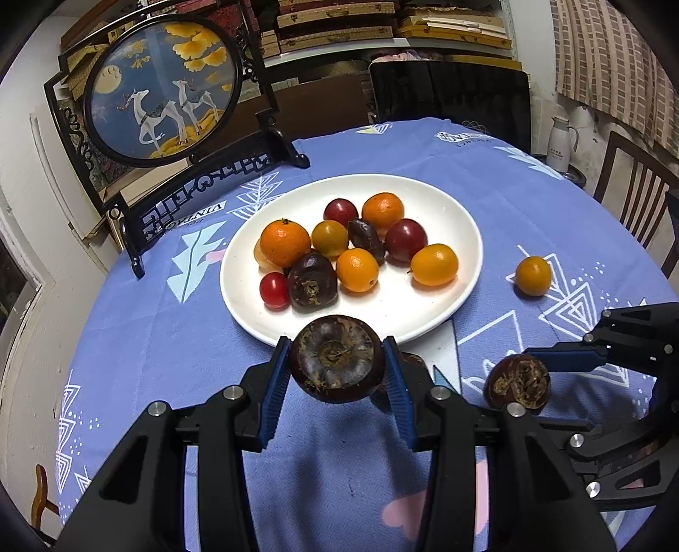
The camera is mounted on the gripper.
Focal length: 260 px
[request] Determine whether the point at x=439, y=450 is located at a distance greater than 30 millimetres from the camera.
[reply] yes
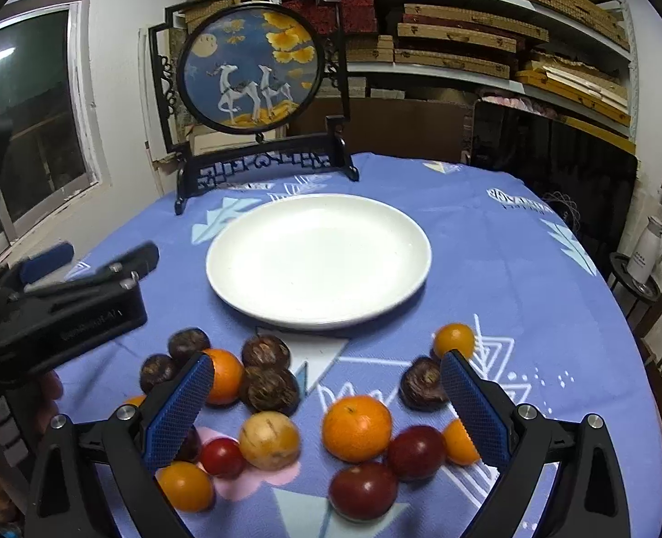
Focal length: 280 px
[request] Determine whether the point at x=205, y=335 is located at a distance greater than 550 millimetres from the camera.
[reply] no
